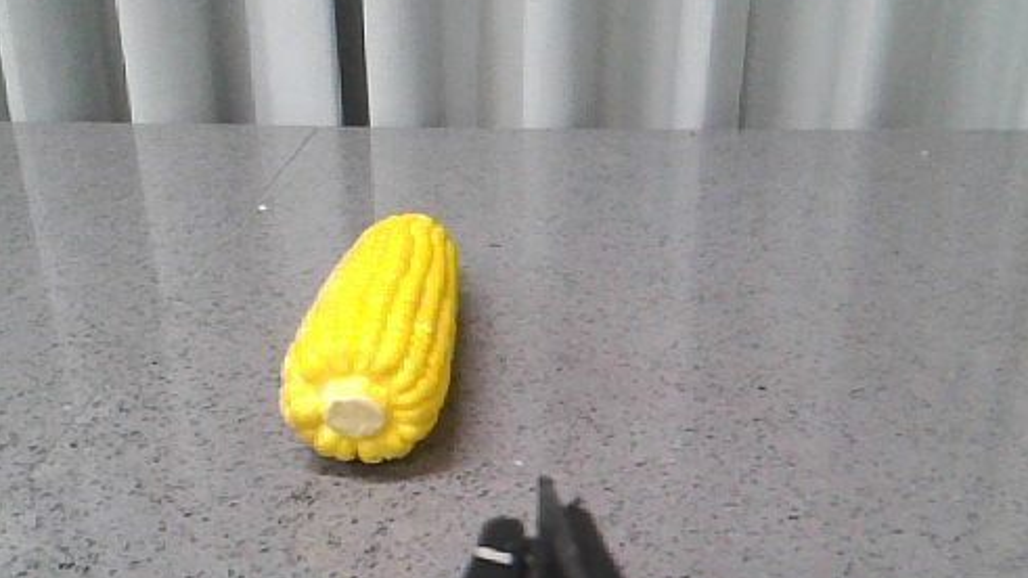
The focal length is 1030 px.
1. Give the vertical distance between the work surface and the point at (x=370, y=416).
It's 2.4 centimeters up.
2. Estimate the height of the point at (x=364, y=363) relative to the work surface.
It's 3.7 centimeters up.
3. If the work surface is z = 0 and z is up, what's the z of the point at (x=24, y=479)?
It's 0.0 centimeters up.
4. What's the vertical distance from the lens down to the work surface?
The camera is at 17.0 centimeters.
